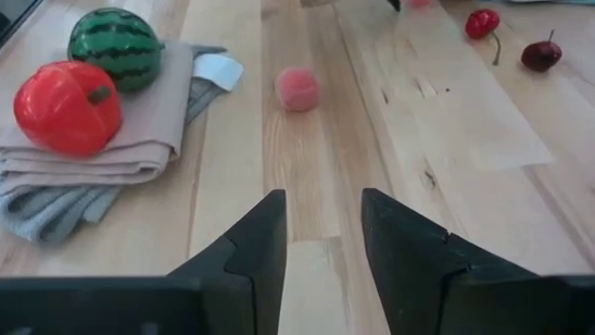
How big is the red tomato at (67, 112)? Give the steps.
True size ≈ 5.7 cm
Edge pixels: (67, 61), (67, 154)
Size in pixels = 154 - 61 = 93 px
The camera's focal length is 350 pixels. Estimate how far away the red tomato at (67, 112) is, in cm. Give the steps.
Distance from the camera = focal length × true size / size in pixels = 350 × 5.7 / 93 = 21.5 cm
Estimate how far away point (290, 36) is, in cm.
33.8
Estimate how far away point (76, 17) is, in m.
0.444
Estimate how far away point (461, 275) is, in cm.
5.7
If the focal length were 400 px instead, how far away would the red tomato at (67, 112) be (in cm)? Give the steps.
Distance from the camera = focal length × true size / size in pixels = 400 × 5.7 / 93 = 24.5 cm
